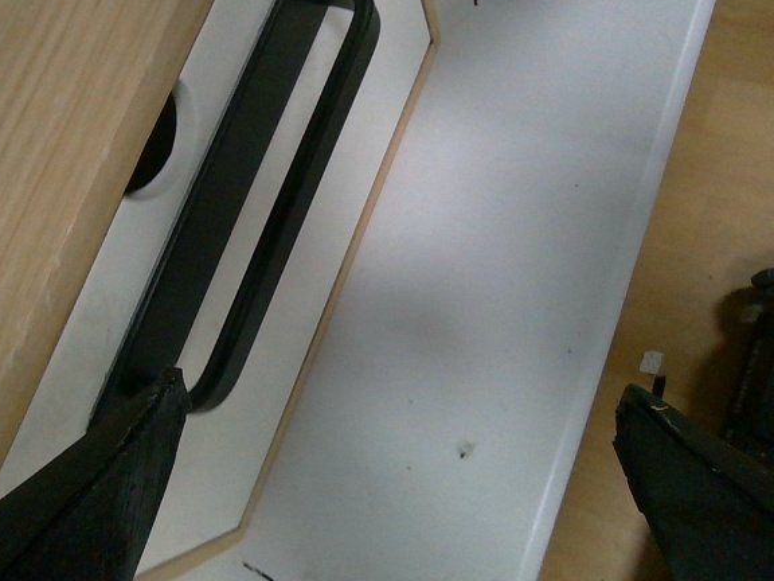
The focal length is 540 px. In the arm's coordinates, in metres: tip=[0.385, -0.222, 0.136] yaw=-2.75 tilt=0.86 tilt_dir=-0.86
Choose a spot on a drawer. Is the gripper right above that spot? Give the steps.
Drawer: pixel (90, 340)
Where the gripper would land: (481, 409)
Error right in the picture ≈ -0.098 m
Error up in the picture ≈ 0.014 m
Picture right, in the arm's axes = (cos(yaw), sin(yaw)) = (cos(-2.75), sin(-2.75)) = (-0.924, -0.382)
Picture up, in the arm's axes = (-sin(yaw), cos(yaw)) = (0.382, -0.924)
Move = error right · picture right + error up · picture up = -0.098 · (-0.924, -0.382) + 0.014 · (0.382, -0.924) = (0.096, 0.025) m
Target = tip + move = (0.385, -0.222) + (0.096, 0.025) = (0.481, -0.197) m
Length of the move = √(0.096² + 0.025²) = 0.099 m
Lined up (within 0.02 m)? 0.099 ≥ 0.02, so no
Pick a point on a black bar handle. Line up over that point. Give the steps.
Black bar handle: pixel (313, 158)
Where the gripper would land: (481, 409)
Error right in the picture ≈ -0.038 m
Error up in the picture ≈ 0.077 m
Picture right, in the arm's axes = (cos(yaw), sin(yaw)) = (cos(-2.75), sin(-2.75)) = (-0.924, -0.382)
Picture up, in the arm's axes = (-sin(yaw), cos(yaw)) = (0.382, -0.924)
Move = error right · picture right + error up · picture up = -0.038 · (-0.924, -0.382) + 0.077 · (0.382, -0.924) = (0.065, -0.057) m
Target = tip + move = (0.385, -0.222) + (0.065, -0.057) = (0.450, -0.279) m
Length of the move = √(0.065² + (-0.057)²) = 0.086 m
Lined up already (within 0.02 m)? 0.086 ≥ 0.02, so no
